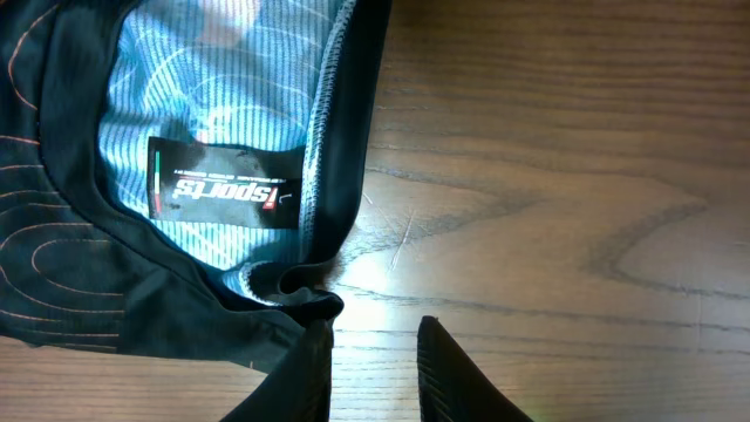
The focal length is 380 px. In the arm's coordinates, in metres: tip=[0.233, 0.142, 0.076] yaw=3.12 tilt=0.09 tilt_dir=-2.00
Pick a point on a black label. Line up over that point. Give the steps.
Black label: at (232, 185)
Going straight down, the gripper lands at: (365, 218)
Gap right in the image ≈ -0.049 m
Gap up in the image ≈ 0.026 m
Image right, in the arm's axes = (cos(yaw), sin(yaw)) = (cos(3.12), sin(3.12)) = (-1.000, 0.022)
Image up, in the arm's axes = (-sin(yaw), cos(yaw)) = (-0.022, -1.000)
Move = gap right × image right + gap up × image up = -0.049 × (-1.000, 0.022) + 0.026 × (-0.022, -1.000) = (0.048, -0.027) m
Target = tip + move = (0.233, 0.142) + (0.048, -0.027) = (0.281, 0.115) m
Distance to move = √(0.048² + (-0.027)²) = 0.055 m
Lined up to begin with (within 0.02 m)? 0.055 ≥ 0.02, so no
